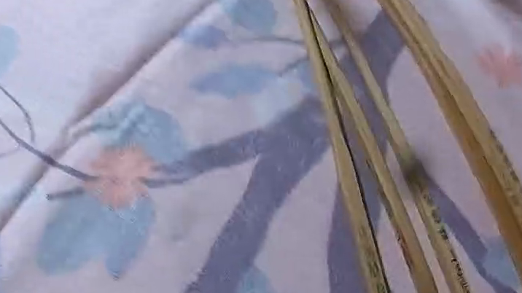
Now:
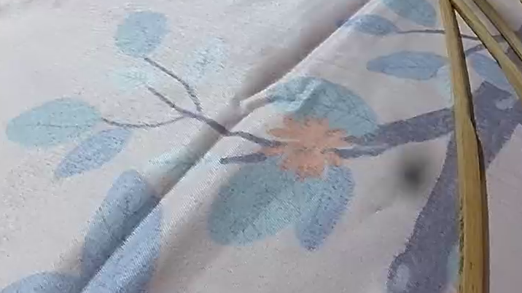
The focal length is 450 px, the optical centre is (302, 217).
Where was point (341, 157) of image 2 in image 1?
[148, 186]
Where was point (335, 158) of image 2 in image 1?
[143, 188]
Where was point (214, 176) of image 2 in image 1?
[41, 210]
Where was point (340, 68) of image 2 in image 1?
[162, 90]
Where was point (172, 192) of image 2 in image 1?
[9, 225]
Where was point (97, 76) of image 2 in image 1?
out of view
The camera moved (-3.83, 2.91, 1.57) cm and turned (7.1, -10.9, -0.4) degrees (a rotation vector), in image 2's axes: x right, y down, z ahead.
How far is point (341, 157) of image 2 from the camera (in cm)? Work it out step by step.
Match in image 1: (148, 186)
Lens distortion: too large to triangulate
Estimated depth ~ 15.0 cm
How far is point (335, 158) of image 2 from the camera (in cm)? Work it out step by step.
Match in image 1: (143, 188)
Lens distortion: too large to triangulate
Estimated depth ~ 15.0 cm
